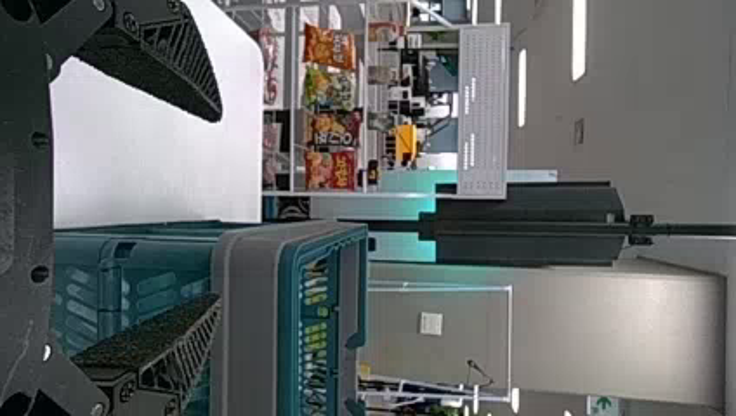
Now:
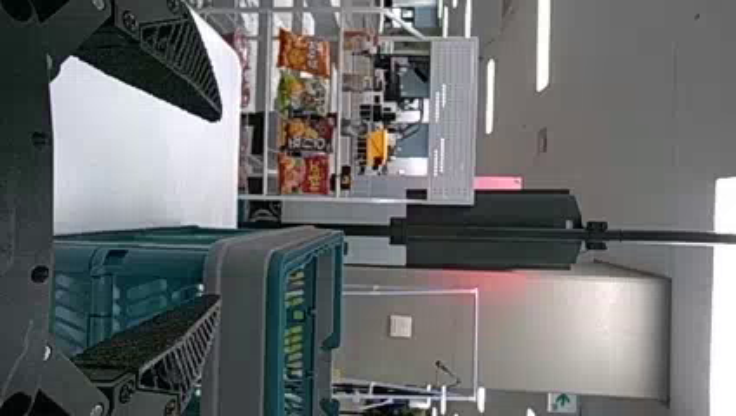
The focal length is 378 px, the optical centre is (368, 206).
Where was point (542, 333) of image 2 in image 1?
[581, 333]
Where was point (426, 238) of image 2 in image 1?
[456, 233]
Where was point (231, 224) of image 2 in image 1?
[255, 219]
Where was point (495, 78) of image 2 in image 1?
[527, 69]
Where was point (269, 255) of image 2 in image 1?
[281, 247]
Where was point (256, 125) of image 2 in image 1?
[283, 122]
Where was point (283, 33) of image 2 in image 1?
[308, 28]
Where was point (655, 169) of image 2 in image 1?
[707, 158]
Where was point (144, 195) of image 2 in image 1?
[165, 188]
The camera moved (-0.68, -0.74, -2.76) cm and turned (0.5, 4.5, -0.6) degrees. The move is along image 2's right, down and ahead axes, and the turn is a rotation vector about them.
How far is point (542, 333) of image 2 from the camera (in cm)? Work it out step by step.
Same point in image 1: (581, 333)
Lens distortion: small
With the camera's turn undone = (581, 333) rotated by (-0.5, -4.5, 0.6) degrees = (543, 334)
Parallax in x = 543 − 542 = 1 px, too small to triangulate
Depth ≈ 219.4 cm
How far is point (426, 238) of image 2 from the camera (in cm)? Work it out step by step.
Same point in image 1: (456, 233)
Lens distortion: small
With the camera's turn undone = (456, 233) rotated by (-0.5, -4.5, 0.6) degrees = (425, 237)
Parallax in x = 425 − 426 = -1 px, too small to triangulate
Depth ≈ 152.4 cm
